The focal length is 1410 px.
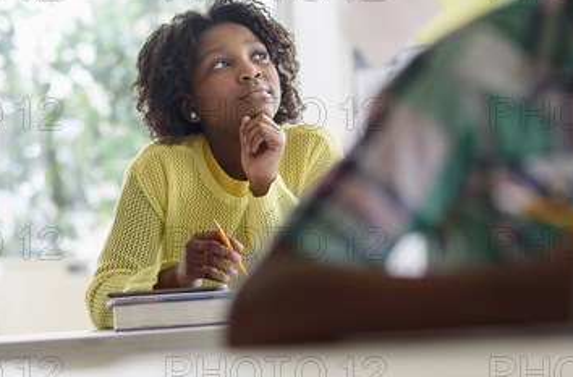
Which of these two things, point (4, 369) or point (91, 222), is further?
point (91, 222)

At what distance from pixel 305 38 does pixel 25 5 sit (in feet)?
3.05

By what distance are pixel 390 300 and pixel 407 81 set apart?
226mm

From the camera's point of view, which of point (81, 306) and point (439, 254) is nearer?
point (439, 254)

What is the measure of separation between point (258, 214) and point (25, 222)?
216 centimetres

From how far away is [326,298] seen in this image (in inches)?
41.5

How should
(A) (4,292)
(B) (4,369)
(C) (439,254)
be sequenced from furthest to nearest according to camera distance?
(A) (4,292) → (C) (439,254) → (B) (4,369)

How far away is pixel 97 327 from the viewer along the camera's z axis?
2447 millimetres

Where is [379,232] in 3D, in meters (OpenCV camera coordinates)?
(0.07, 0.03, 1.08)

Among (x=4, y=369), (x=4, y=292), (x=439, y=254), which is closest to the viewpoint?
(x=4, y=369)

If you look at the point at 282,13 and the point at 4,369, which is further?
the point at 282,13

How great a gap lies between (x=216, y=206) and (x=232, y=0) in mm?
515

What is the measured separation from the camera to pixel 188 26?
2845 mm

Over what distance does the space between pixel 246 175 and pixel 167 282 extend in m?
0.40

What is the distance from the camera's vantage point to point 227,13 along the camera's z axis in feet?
9.49

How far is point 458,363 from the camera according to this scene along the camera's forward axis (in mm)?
400

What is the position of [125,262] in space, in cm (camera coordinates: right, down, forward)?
(-29, 13, 252)

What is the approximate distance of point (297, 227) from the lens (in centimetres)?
107

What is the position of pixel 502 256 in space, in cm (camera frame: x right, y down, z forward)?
(18, 6, 120)

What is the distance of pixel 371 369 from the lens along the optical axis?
396mm

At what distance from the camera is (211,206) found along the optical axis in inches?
103

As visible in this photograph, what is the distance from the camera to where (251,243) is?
2.55m

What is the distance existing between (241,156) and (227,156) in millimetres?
96
